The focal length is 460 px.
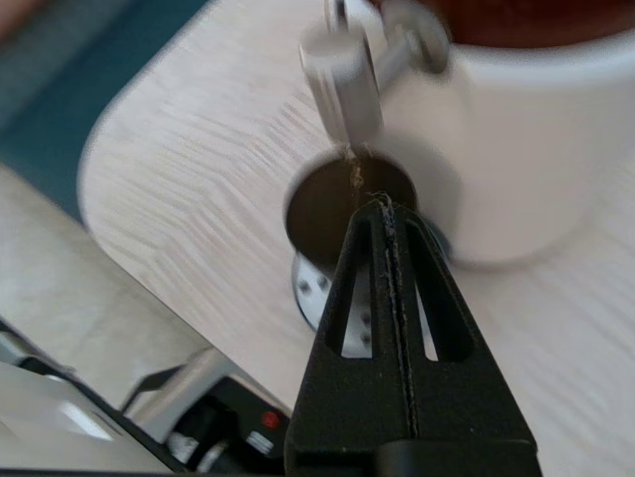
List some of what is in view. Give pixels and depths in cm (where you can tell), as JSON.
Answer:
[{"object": "tap", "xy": [343, 86], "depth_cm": 16.5}, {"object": "cup", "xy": [348, 211]}]

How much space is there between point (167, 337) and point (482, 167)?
1219 mm

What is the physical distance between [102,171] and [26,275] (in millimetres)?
1215

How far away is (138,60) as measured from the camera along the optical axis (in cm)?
107.4

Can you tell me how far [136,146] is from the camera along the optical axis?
1.739 ft

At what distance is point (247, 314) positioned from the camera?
41.7cm

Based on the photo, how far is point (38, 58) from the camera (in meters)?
1.08

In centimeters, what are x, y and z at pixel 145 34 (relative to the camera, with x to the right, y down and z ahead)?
(-40.8, -48.3, 111.1)

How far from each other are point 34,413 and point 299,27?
1.559 feet

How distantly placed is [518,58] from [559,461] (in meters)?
0.28

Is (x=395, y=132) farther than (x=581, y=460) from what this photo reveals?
No

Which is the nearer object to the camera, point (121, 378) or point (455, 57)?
point (455, 57)

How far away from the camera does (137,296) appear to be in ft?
4.53

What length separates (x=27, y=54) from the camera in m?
1.06

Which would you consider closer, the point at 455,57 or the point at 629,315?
the point at 455,57

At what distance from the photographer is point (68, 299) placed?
1435mm

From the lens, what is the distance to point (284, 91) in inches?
20.23

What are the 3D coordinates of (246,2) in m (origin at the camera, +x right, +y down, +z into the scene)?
(-0.090, -0.298, 0.587)
